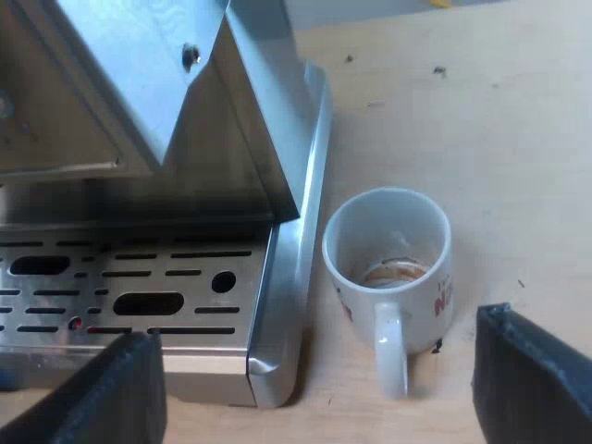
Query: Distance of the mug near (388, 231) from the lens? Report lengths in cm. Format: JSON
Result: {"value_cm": 40.6}
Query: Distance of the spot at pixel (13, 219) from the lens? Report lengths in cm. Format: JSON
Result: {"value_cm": 49.5}
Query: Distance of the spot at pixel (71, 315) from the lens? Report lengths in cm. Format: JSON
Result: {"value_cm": 42.9}
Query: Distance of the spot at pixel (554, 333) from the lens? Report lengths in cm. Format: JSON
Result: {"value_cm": 39.8}
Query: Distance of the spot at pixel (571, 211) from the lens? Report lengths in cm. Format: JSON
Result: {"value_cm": 45.2}
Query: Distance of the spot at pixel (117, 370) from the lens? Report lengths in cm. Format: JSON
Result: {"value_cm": 8.9}
